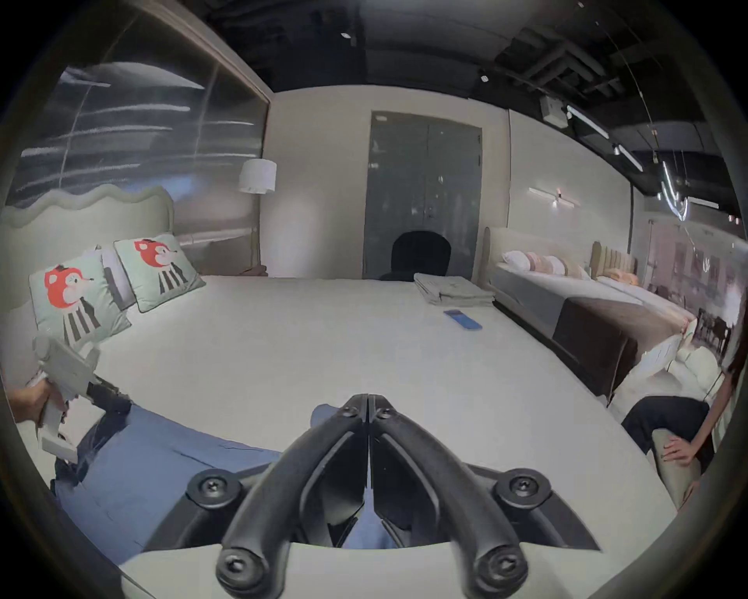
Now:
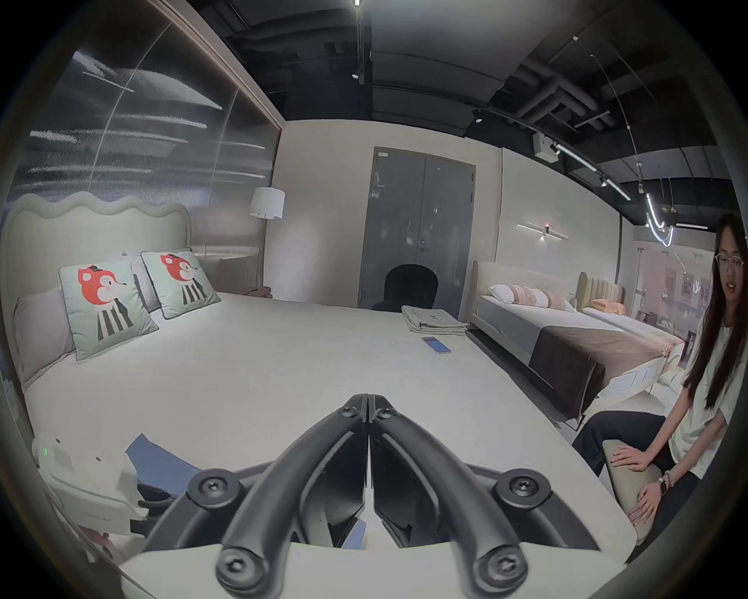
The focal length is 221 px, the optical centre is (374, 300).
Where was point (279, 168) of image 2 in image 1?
[269, 143]
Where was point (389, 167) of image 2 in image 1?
[389, 132]
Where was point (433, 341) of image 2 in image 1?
[458, 315]
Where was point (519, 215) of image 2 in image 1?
[530, 180]
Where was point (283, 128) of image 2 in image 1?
[272, 100]
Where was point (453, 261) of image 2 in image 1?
[461, 229]
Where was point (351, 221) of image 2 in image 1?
[351, 190]
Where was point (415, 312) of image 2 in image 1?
[431, 281]
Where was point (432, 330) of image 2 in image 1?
[454, 302]
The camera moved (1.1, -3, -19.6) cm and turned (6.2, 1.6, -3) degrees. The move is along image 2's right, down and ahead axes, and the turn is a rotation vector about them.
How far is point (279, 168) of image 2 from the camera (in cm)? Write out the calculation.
Same point in image 1: (269, 143)
Lens distortion: too large to triangulate
Depth by eye ~ 255.6 cm
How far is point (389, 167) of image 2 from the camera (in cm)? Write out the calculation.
Same point in image 1: (389, 132)
Lens distortion: too large to triangulate
Depth by eye ~ 258.8 cm
